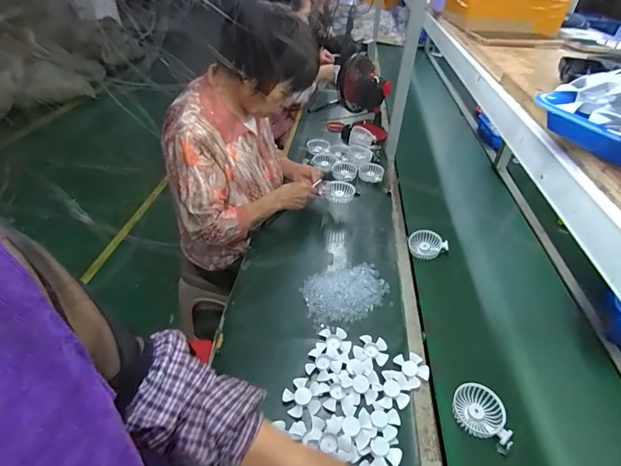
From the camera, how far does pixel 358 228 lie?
1.084m

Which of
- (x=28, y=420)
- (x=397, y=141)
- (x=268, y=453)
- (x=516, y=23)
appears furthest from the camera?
(x=397, y=141)

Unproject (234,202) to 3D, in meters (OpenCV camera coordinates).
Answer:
(-0.209, -0.085, 0.990)

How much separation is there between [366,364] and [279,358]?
0.607 feet

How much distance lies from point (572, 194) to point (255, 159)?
0.823 meters

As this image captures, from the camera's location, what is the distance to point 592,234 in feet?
0.949

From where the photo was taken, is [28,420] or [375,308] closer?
[28,420]

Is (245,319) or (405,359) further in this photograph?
(245,319)

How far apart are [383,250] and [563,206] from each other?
0.699 metres

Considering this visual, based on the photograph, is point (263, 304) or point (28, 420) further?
point (263, 304)

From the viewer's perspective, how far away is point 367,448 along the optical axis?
1.961 ft

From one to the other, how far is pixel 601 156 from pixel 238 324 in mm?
739

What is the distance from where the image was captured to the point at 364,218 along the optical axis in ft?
3.732

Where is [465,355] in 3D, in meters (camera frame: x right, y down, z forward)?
(0.363, 0.286, 0.793)

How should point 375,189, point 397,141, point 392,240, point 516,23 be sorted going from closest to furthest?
1. point 516,23
2. point 392,240
3. point 375,189
4. point 397,141

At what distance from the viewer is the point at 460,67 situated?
0.684 meters

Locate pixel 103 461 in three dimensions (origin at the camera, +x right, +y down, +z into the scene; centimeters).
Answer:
(-14.3, 15.9, 25.4)

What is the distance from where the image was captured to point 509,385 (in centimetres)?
72.2

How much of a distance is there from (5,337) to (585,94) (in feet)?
1.637

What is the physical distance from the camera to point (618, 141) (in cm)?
27.5

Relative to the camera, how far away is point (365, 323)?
2.632 feet

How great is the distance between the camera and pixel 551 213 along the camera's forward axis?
1210mm

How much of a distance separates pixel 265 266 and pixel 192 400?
55.6 cm
